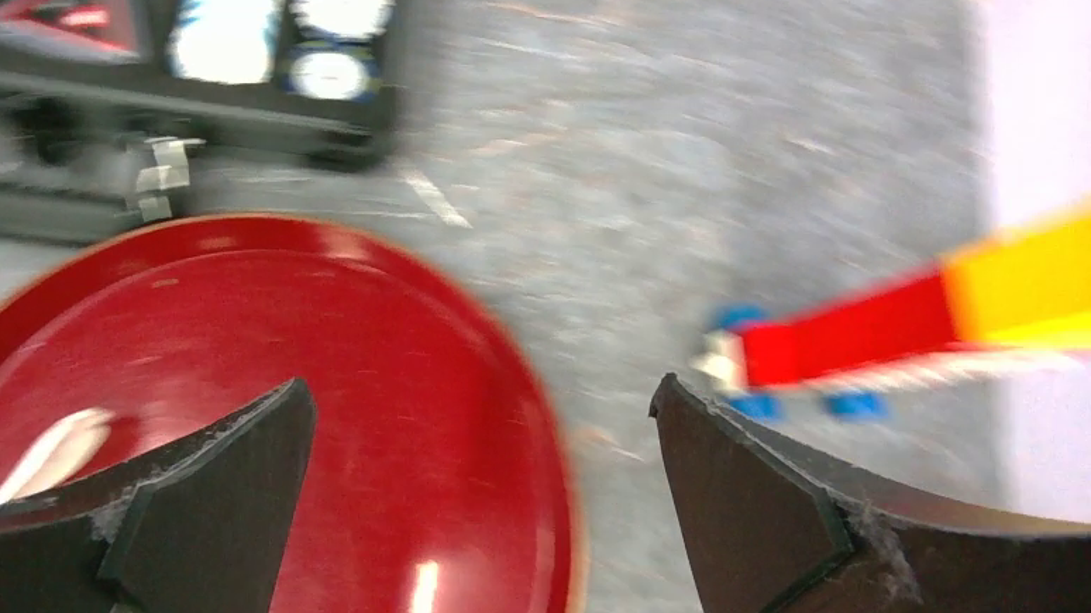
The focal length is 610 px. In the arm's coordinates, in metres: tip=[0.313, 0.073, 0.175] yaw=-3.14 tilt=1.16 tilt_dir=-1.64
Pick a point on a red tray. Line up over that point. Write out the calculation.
Red tray: pixel (205, 309)
Spot straight below the gripper: (433, 444)
Error right in the image ≈ -0.116 m
Error up in the image ≈ 0.064 m
Image right, in the arm's axes = (cos(yaw), sin(yaw)) = (cos(-3.14), sin(-3.14)) = (-1.000, -0.002)
Image up, in the arm's axes = (-sin(yaw), cos(yaw)) = (0.002, -1.000)
Move = error right × image right + error up × image up = -0.116 × (-1.000, -0.002) + 0.064 × (0.002, -1.000) = (0.116, -0.064) m
New position = tip + move = (0.313, 0.073) + (0.116, -0.064) = (0.429, 0.009) m
Length of the move = √(0.116² + (-0.064)²) = 0.132 m
Lined up before moving (within 0.02 m)? 0.132 ≥ 0.02, so no
